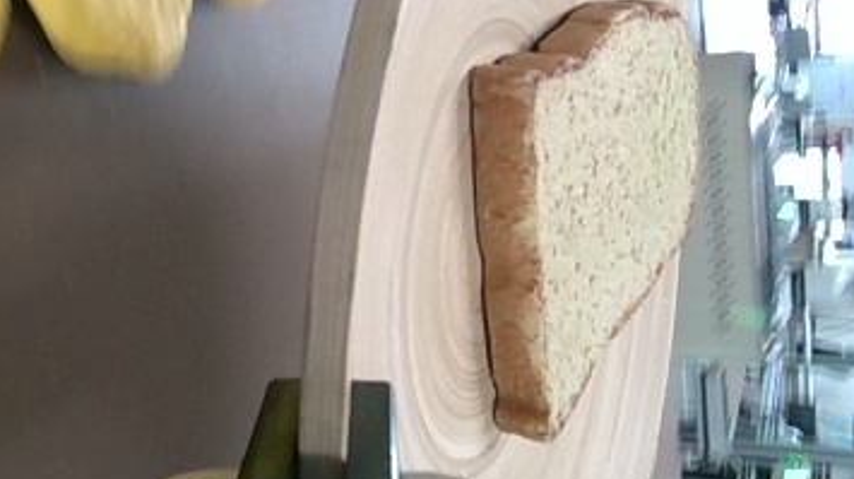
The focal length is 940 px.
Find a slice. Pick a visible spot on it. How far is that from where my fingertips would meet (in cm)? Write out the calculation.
Where the fingertips would meet: at (329, 471), depth: about 16.4 cm
Slice: at (585, 145), depth: about 27.9 cm
Ahead = object depth - fingertip depth = 27.9 - 16.4 = 11.5 cm
Right of the fingertips: about 6.9 cm
Down from the fingertips: about -5.4 cm
Straight-line distance = sqrt(ahead^2 + right^2 + down^2) = sqrt(11.5^2 + 6.9^2 + (-5.4)^2) = 14.5 cm
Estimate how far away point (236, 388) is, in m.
0.38
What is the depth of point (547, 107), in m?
0.25
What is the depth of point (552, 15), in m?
0.29
